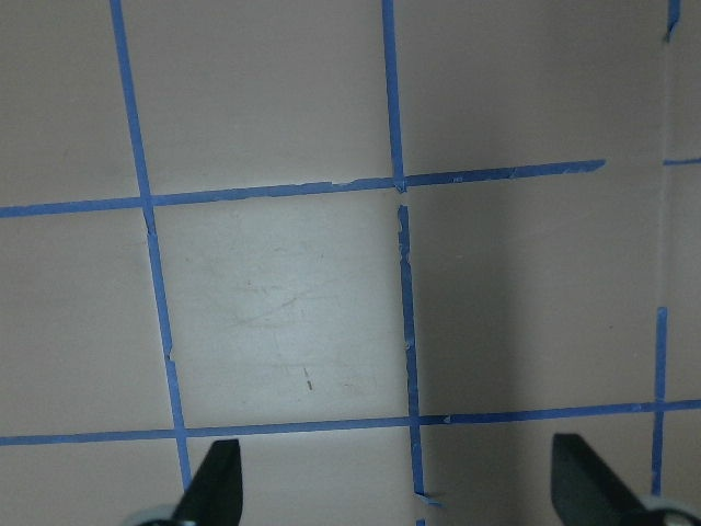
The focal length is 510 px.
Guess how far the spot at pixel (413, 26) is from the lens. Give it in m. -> Approximately 0.443 m
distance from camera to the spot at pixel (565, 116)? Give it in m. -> Approximately 0.453 m
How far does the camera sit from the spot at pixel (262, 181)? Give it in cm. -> Approximately 47.3 cm
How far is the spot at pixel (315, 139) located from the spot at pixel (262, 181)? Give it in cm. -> Approximately 6.3 cm
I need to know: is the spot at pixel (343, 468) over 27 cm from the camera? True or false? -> True
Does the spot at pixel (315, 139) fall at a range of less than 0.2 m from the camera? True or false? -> False
